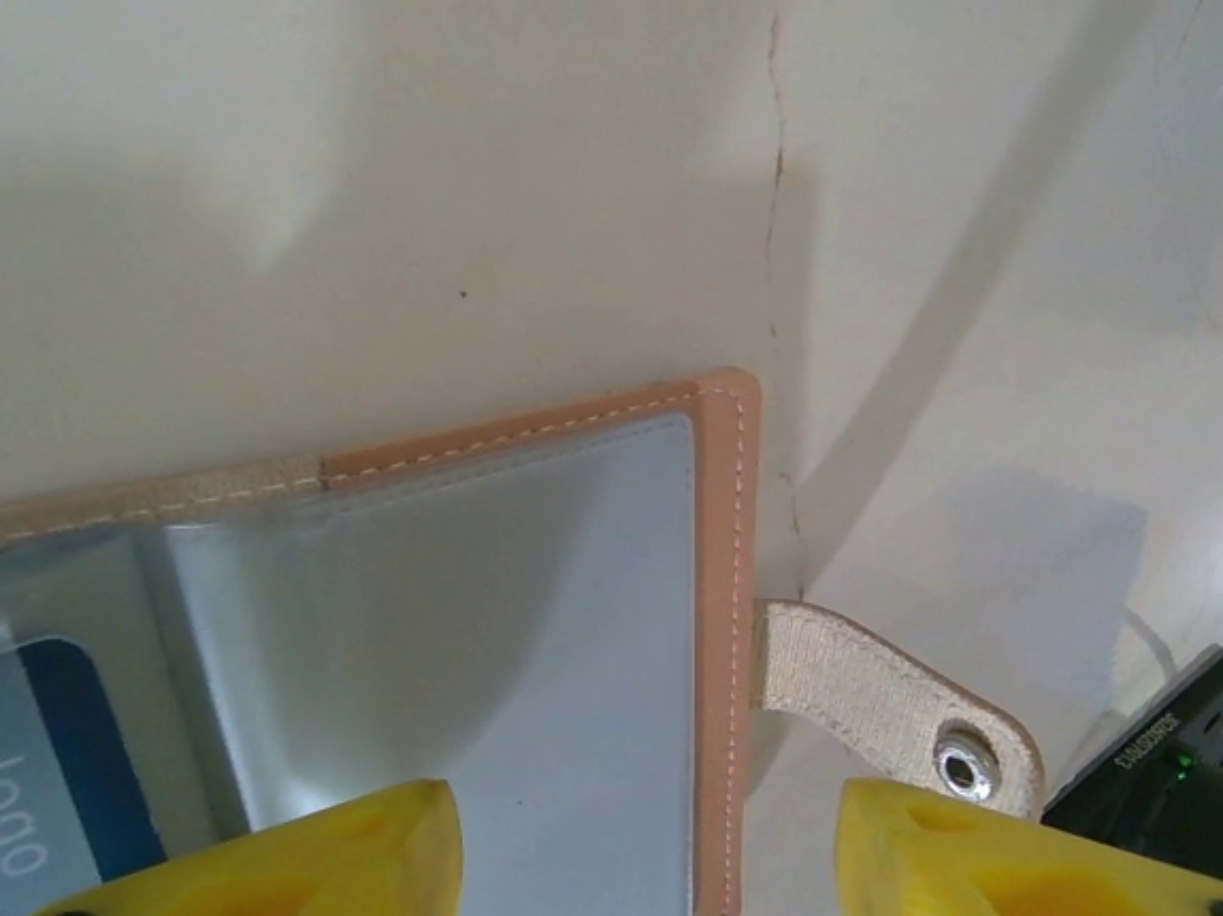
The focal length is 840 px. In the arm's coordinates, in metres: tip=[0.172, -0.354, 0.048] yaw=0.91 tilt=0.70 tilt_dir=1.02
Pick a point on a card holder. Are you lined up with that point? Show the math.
Card holder: pixel (501, 608)
Spot straight below the gripper: (553, 743)
Gap right in the image ≈ -0.005 m
Gap up in the image ≈ 0.021 m
Image right, in the arm's axes = (cos(yaw), sin(yaw)) = (cos(0.91), sin(0.91)) = (0.614, 0.790)
Image up, in the arm's axes = (-sin(yaw), cos(yaw)) = (-0.790, 0.614)
Move = gap right × image right + gap up × image up = -0.005 × (0.614, 0.790) + 0.021 × (-0.790, 0.614) = (-0.020, 0.009) m
Target = tip + move = (0.172, -0.354) + (-0.020, 0.009) = (0.152, -0.345) m
Distance to move = √((-0.020)² + 0.009²) = 0.022 m
Lined up (within 0.02 m)? 0.022 ≥ 0.02, so no
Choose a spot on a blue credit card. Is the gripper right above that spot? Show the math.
Blue credit card: pixel (47, 799)
Spot straight below the gripper: (553, 743)
Gap right in the image ≈ -0.051 m
Gap up in the image ≈ 0.020 m, after correcting for the viewing angle (in raw pixels, the point is below the landing spot)
Image right, in the arm's axes = (cos(yaw), sin(yaw)) = (cos(0.91), sin(0.91)) = (0.614, 0.790)
Image up, in the arm's axes = (-sin(yaw), cos(yaw)) = (-0.790, 0.614)
Move = gap right × image right + gap up × image up = -0.051 × (0.614, 0.790) + 0.020 × (-0.790, 0.614) = (-0.047, -0.028) m
Target = tip + move = (0.172, -0.354) + (-0.047, -0.028) = (0.125, -0.382) m
Distance to move = √((-0.047)² + (-0.028)²) = 0.055 m
Lined up (within 0.02 m)? 0.055 ≥ 0.02, so no
